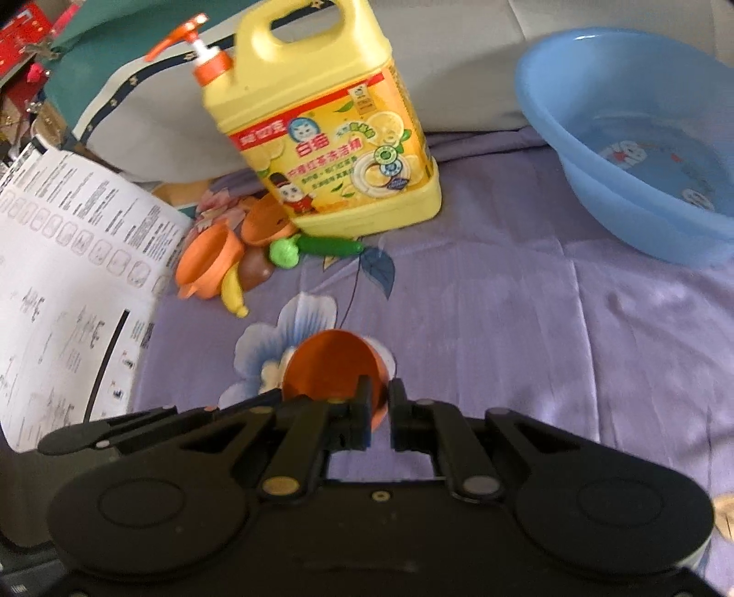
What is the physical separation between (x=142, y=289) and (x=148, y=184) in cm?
19.7

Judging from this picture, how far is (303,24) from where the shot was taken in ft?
0.911

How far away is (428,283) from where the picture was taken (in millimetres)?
269

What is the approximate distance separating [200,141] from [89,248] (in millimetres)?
265

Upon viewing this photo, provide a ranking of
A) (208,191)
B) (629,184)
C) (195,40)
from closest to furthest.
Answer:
(629,184)
(195,40)
(208,191)

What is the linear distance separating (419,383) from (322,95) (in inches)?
8.21

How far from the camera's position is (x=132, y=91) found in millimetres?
312

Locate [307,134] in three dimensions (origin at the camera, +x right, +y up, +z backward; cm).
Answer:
(-5.3, 12.5, -22.6)

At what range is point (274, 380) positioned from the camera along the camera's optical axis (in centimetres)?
27.9

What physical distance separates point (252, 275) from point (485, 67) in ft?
1.074

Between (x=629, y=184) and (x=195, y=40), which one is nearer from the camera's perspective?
(x=629, y=184)

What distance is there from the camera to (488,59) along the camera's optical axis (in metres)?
0.267

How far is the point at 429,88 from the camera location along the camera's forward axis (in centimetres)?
29.6

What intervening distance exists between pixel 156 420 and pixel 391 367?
0.533ft

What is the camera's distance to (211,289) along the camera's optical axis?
35.6 centimetres

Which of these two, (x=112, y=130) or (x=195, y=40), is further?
(x=112, y=130)

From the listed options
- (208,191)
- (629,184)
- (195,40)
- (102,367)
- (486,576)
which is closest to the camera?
(486,576)

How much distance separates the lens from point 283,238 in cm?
32.8

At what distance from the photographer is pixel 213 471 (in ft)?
0.184

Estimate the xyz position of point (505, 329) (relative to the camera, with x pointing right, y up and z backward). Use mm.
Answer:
(87, -18, -225)

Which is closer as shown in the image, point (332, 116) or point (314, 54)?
point (314, 54)

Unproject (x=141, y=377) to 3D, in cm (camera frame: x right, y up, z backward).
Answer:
(-31.0, -9.5, -35.8)

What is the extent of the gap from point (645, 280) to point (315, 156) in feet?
0.875
